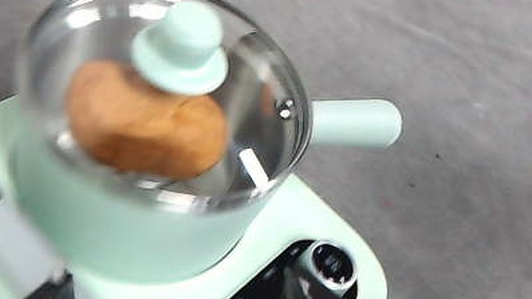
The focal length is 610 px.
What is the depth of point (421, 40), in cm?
65.6
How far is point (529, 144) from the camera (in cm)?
59.6
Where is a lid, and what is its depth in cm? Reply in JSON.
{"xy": [168, 35], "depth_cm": 28.7}
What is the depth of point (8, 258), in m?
0.26
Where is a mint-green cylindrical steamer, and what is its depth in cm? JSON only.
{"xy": [138, 228], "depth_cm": 28.8}
